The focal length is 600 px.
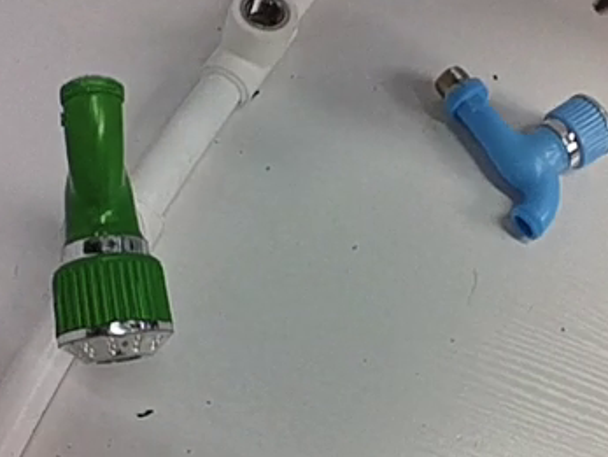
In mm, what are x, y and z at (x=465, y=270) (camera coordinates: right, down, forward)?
(83, 21, 298)

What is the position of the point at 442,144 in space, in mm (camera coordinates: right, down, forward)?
(79, -49, 334)

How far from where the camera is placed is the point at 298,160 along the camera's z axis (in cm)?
33.1

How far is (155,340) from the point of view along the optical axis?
18.6 cm

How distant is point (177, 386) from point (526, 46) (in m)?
0.304

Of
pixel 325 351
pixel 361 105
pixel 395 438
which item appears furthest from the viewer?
pixel 361 105

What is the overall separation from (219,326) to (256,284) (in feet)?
0.093

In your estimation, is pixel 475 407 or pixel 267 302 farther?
pixel 267 302

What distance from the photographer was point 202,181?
0.328 m

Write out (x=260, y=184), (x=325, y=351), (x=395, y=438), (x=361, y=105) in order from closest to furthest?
(x=395, y=438) < (x=325, y=351) < (x=260, y=184) < (x=361, y=105)

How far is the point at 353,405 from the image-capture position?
0.269 meters

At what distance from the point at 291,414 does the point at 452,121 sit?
19.1cm

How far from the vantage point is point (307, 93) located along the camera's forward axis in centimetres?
35.4

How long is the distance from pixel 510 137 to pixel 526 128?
38 millimetres

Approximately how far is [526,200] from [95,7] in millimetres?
324

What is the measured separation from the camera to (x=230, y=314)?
292 millimetres

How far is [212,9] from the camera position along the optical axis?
1.285 ft

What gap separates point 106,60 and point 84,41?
0.095 feet

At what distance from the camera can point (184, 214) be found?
0.319 metres

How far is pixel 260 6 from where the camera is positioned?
1.030 feet

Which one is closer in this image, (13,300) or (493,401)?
(493,401)

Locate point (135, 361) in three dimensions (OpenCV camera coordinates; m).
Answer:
(-0.084, 0.065, 0.282)

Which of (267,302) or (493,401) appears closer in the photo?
(493,401)
